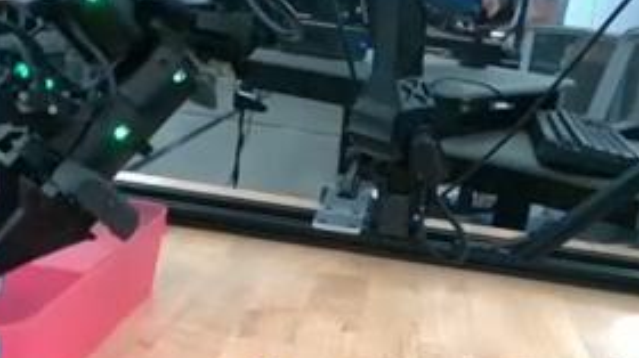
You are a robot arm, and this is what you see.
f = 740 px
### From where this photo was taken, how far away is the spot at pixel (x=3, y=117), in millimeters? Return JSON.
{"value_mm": 516}

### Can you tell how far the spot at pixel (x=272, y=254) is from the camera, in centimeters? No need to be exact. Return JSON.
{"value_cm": 73}

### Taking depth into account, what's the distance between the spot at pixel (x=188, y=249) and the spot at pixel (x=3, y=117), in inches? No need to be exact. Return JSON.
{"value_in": 10}

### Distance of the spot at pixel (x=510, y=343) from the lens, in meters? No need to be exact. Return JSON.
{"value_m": 0.58}

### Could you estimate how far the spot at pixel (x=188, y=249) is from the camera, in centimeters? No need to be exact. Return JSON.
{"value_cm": 72}

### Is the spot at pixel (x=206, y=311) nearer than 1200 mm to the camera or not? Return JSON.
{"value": true}

